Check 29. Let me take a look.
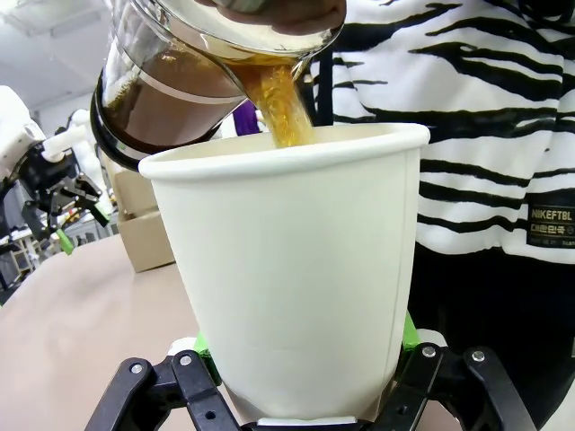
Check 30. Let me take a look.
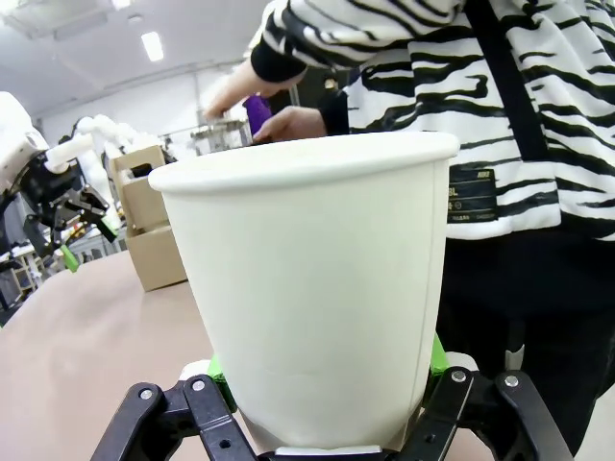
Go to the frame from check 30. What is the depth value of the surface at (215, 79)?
about 572.5 cm
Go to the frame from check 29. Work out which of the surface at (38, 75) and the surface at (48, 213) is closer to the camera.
the surface at (48, 213)
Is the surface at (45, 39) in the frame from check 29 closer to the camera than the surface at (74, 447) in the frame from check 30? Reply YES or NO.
NO
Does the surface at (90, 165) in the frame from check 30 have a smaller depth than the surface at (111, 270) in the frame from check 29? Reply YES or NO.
NO
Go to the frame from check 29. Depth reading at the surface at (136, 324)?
about 36.2 cm
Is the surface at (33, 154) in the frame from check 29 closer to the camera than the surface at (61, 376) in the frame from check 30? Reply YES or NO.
NO
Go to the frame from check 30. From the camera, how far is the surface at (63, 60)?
about 305.5 cm
